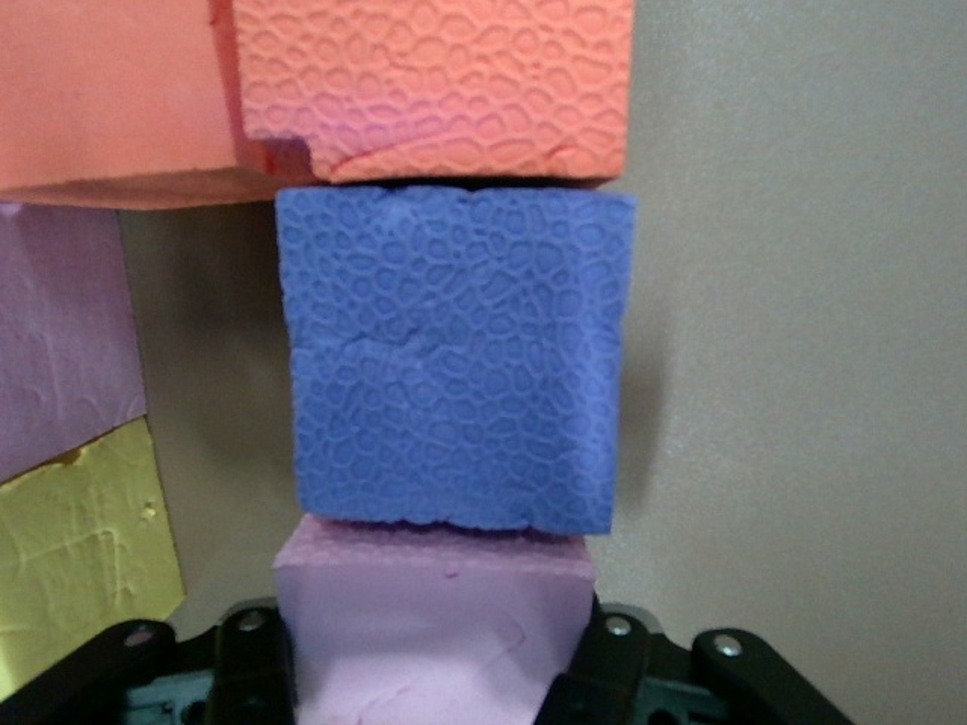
The width of the blue block at (455, 313) is 0.055 meters.
Given the yellow block at (88, 562) and the blue block at (455, 313), the farther one from the lens is the yellow block.
